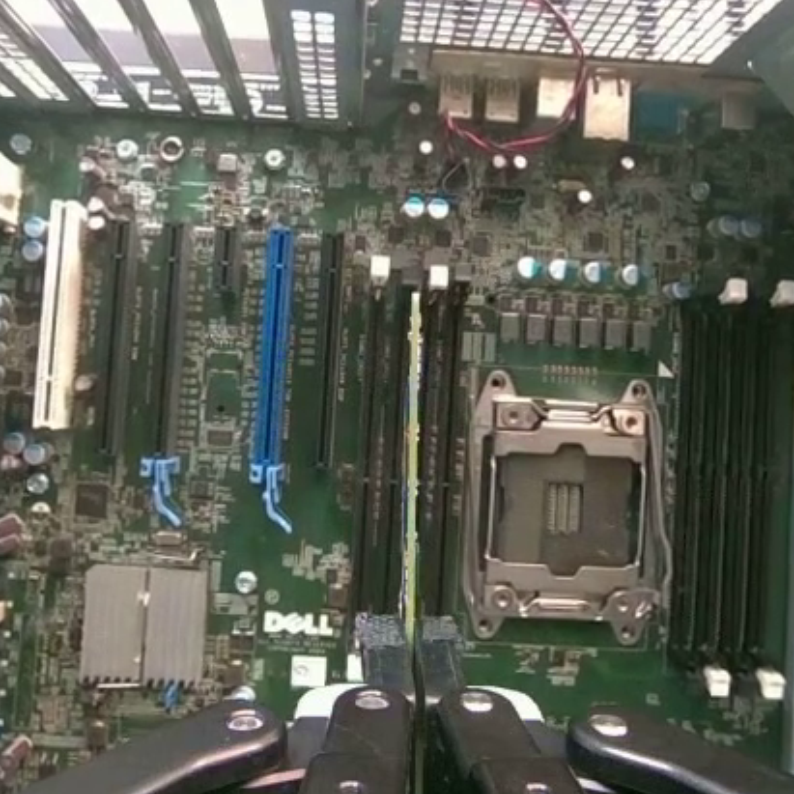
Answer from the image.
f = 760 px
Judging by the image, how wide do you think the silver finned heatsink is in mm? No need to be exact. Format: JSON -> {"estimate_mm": 45}
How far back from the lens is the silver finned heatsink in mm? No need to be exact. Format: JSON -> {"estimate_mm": 285}
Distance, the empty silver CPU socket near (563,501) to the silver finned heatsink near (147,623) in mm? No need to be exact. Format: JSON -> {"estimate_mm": 165}
